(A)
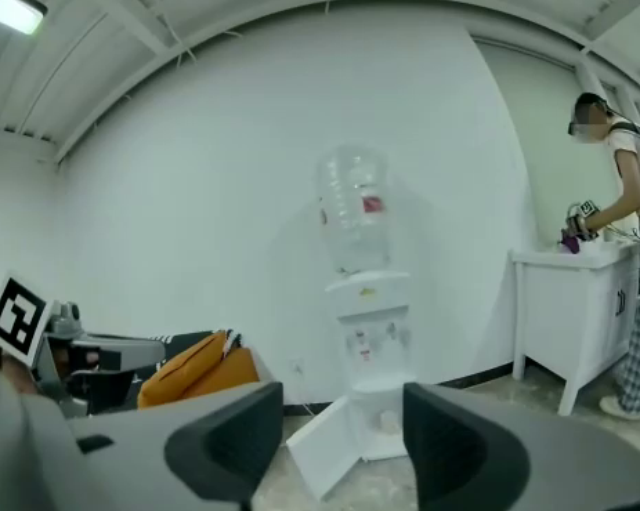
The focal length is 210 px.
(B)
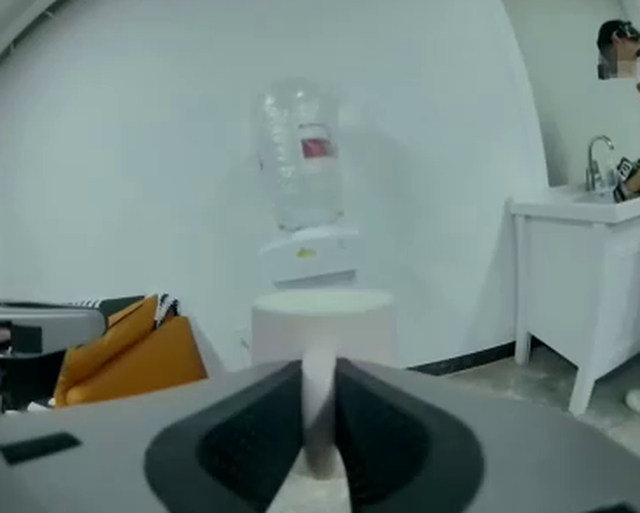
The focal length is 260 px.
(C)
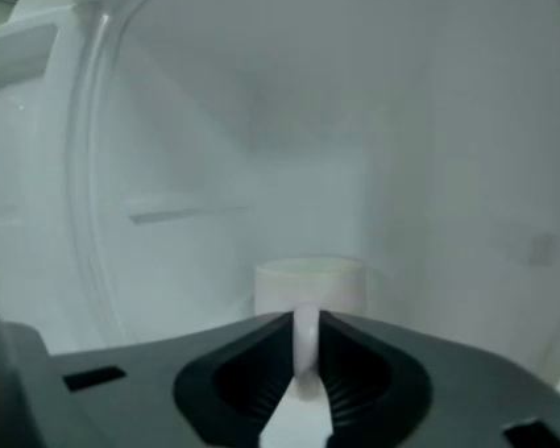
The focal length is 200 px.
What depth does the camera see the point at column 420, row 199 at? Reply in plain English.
Relative to the camera, the point at column 420, row 199 sits at a depth of 19.3 centimeters.
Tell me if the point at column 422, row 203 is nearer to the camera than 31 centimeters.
yes
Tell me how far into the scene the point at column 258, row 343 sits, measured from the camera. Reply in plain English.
The camera depth at the point at column 258, row 343 is 7.6 centimeters.
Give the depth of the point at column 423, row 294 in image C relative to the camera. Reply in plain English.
In camera coordinates, the point at column 423, row 294 in image C has a depth of 19.9 centimeters.
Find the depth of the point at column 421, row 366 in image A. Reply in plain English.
The distance between the lens and the point at column 421, row 366 in image A is 98.8 centimeters.
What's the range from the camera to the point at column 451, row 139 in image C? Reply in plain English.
Relative to the camera, the point at column 451, row 139 in image C sits at a depth of 16.9 centimeters.
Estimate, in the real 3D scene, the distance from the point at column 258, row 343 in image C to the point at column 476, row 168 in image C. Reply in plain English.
The actual distance between the point at column 258, row 343 in image C and the point at column 476, row 168 in image C is close to 27.2 centimeters.
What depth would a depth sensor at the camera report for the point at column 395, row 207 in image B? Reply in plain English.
The picture puts the point at column 395, row 207 in image B at a depth of 105.9 centimeters.
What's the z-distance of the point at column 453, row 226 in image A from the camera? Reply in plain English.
The point at column 453, row 226 in image A sits 97.5 centimeters from the camera.
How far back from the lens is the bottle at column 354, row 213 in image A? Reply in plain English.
Looking through the camera, the bottle at column 354, row 213 in image A is about 72.0 centimeters away.
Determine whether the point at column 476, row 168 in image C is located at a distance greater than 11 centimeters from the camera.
yes
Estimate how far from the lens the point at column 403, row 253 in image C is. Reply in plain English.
From the look of it, the point at column 403, row 253 in image C is 20.7 centimeters from the camera.
